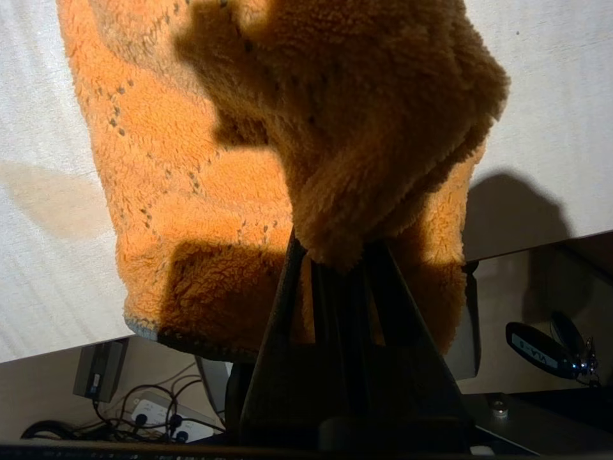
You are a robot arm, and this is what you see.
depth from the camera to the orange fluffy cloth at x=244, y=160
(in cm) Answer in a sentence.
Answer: The orange fluffy cloth at x=244, y=160 appears at a camera distance of 12.2 centimetres.
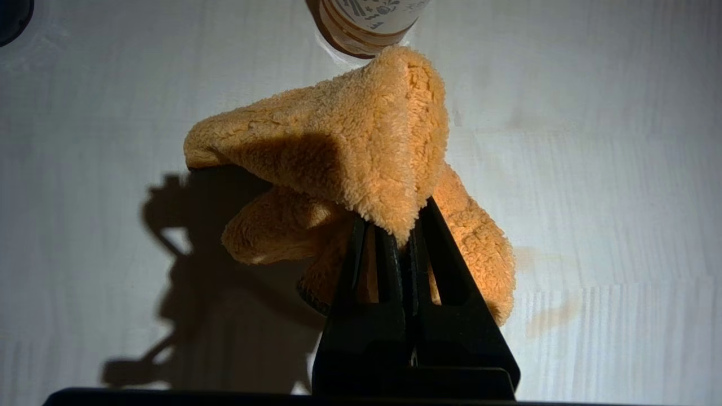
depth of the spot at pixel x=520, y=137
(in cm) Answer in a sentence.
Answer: The spot at pixel x=520, y=137 appears at a camera distance of 29.7 centimetres.
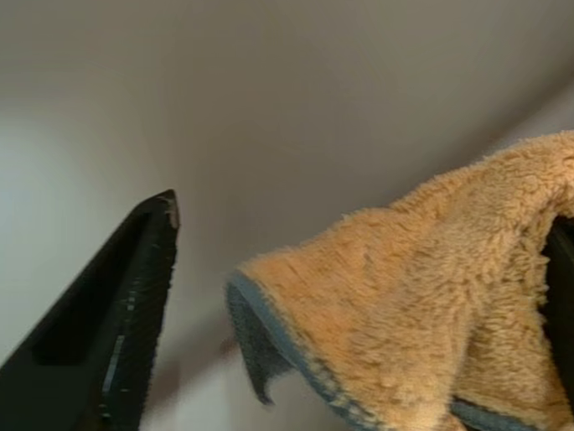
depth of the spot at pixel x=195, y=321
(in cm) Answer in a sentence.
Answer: The spot at pixel x=195, y=321 appears at a camera distance of 21.6 centimetres.
